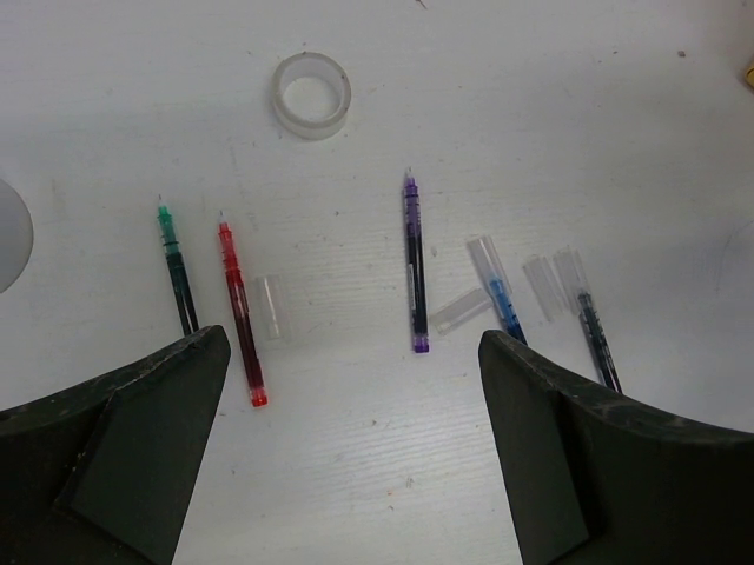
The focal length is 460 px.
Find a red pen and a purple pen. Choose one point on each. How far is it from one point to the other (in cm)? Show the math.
Red pen: at (237, 291), depth ≈ 28.6 cm
Purple pen: at (415, 253), depth ≈ 30.5 cm
Offset across the image ≈ 11.4 cm
Depth offset = 30.5 − 28.6 = 1.9 cm
Distance = √(offset across the image² + depth offset²) = √(11.4² + 1.9²) = 11.6 cm
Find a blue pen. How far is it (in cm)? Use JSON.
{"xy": [483, 252], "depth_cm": 31.6}
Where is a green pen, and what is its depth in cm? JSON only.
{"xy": [182, 291], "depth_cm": 28.1}
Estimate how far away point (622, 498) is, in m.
0.066
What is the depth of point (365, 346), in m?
0.300
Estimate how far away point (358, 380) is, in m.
0.298
